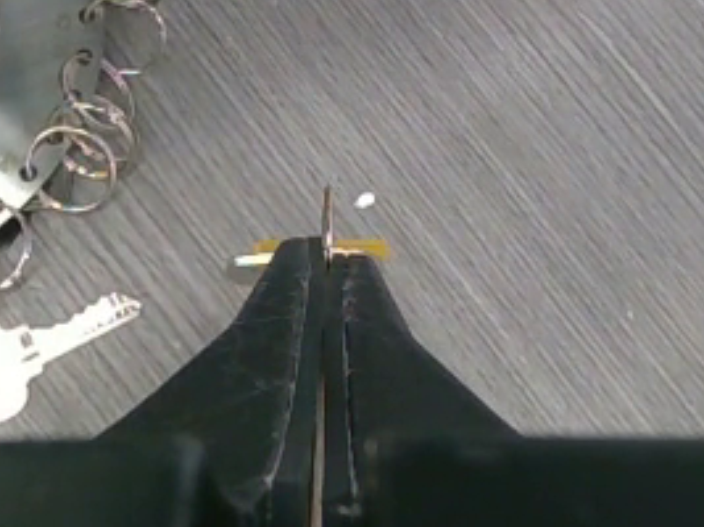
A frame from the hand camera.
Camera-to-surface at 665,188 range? ~301 mm.
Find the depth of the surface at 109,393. ~259 mm.
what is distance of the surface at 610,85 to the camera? ~303 mm.
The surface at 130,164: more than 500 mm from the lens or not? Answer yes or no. No.
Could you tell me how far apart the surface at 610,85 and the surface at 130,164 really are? ~141 mm.
